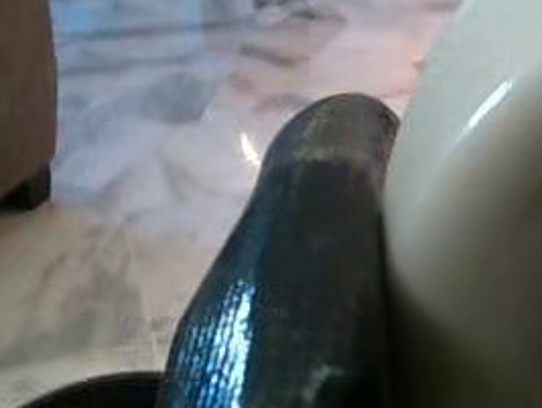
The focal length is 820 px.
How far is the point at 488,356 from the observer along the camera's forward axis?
65 mm

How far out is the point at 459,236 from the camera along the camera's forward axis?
59 millimetres

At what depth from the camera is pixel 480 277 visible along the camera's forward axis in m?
0.060

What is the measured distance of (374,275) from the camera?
0.207 feet

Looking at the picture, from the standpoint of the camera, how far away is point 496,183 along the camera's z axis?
5.6cm

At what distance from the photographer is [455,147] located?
0.187ft

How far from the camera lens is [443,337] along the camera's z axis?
2.55 inches

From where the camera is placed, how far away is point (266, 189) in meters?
0.072

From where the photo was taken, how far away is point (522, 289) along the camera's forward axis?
0.199 ft

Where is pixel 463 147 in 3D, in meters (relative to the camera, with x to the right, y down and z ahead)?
(0.013, -0.004, 0.056)

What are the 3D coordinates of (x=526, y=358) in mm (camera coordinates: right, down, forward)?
(21, 12, 65)
